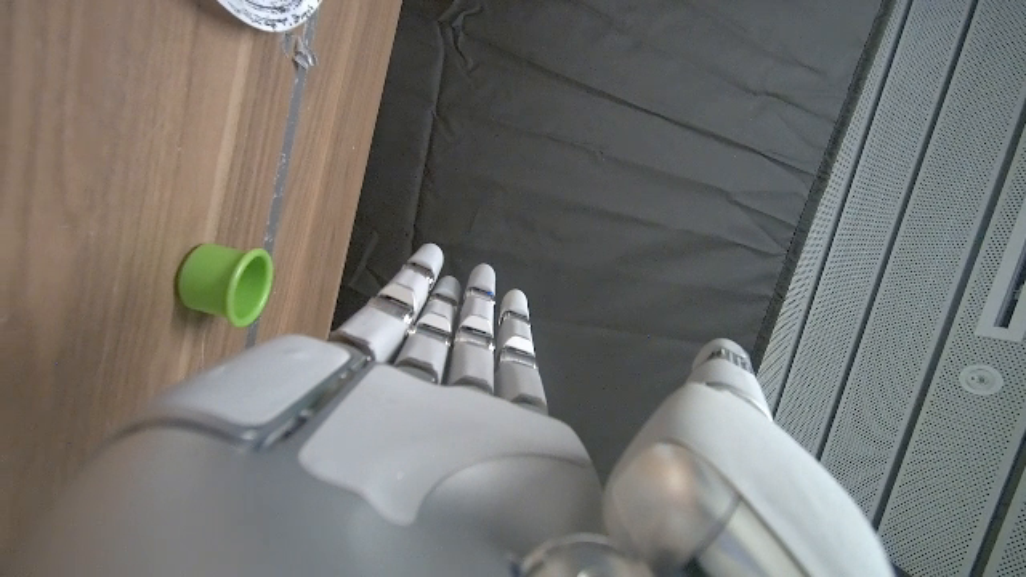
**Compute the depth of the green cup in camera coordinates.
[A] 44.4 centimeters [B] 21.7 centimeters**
B

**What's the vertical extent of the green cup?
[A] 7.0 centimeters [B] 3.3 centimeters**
B

